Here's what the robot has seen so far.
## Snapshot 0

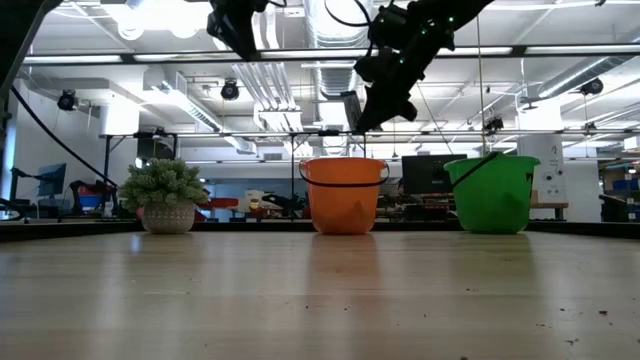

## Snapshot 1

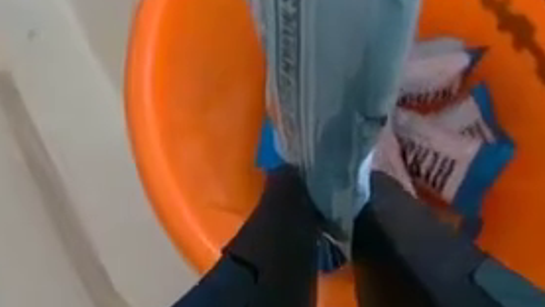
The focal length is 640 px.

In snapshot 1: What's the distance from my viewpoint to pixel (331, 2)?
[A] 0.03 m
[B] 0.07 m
B
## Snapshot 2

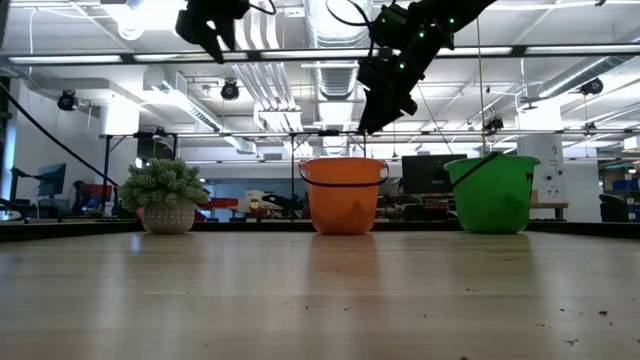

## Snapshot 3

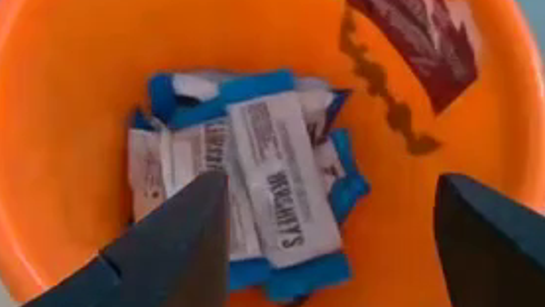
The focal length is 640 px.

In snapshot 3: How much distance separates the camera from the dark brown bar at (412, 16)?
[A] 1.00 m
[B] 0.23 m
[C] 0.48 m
B
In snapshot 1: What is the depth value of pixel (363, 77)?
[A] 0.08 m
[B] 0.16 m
A
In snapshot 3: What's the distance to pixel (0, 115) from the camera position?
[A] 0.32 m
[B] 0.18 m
B
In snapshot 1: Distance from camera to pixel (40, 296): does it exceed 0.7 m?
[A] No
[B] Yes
A
